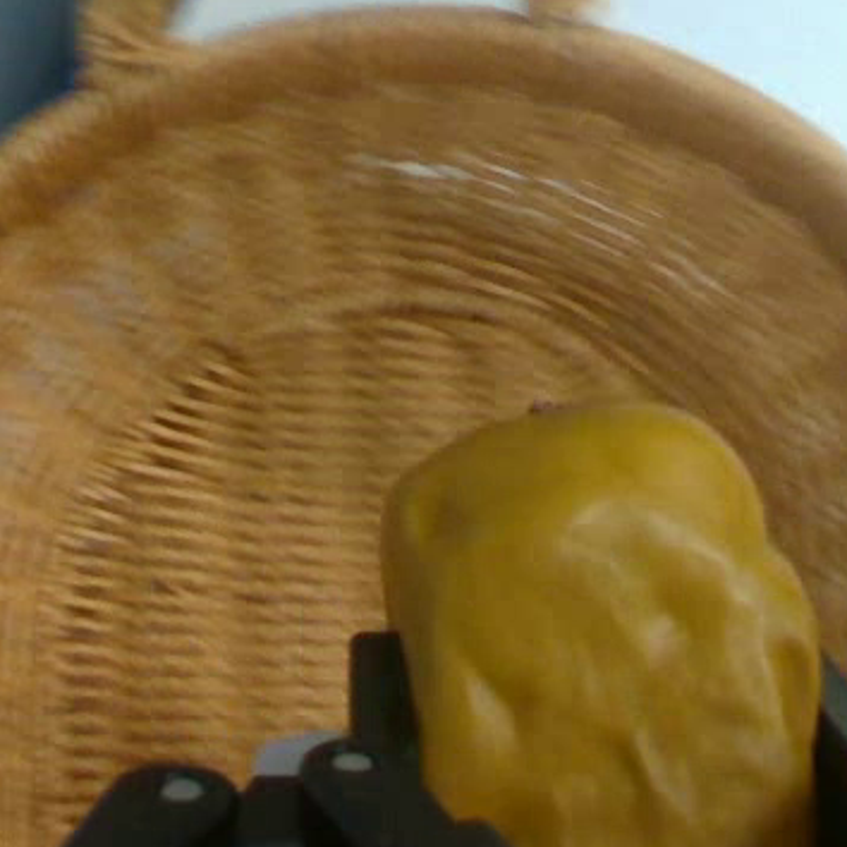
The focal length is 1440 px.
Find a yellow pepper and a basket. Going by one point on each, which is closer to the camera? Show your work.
Yellow pepper: pixel (606, 649), depth ≈ 15.0 cm
Basket: pixel (58, 594), depth ≈ 36.3 cm
Comparison: 15.0 < 36.3
Answer: yellow pepper
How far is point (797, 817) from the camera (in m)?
0.15
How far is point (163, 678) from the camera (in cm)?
35.8
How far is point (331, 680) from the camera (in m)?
0.35
